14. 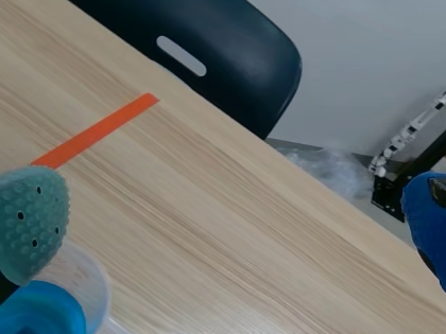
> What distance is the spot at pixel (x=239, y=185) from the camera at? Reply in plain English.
Depth: 52.2 centimetres.
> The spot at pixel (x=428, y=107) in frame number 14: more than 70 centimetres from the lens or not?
Yes
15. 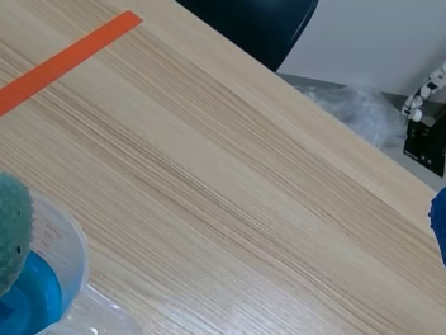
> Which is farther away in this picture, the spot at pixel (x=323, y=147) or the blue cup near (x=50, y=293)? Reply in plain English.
The spot at pixel (x=323, y=147).
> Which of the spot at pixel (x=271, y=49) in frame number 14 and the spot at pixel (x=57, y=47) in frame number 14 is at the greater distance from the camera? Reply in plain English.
The spot at pixel (x=271, y=49) in frame number 14 sits farther back.
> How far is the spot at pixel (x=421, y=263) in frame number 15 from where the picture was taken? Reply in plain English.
49.5 centimetres from the camera.
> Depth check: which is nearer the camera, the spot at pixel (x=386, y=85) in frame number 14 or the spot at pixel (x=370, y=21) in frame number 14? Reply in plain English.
The spot at pixel (x=370, y=21) in frame number 14, I think.
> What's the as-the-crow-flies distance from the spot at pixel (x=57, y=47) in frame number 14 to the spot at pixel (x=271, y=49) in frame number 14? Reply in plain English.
31.3 centimetres
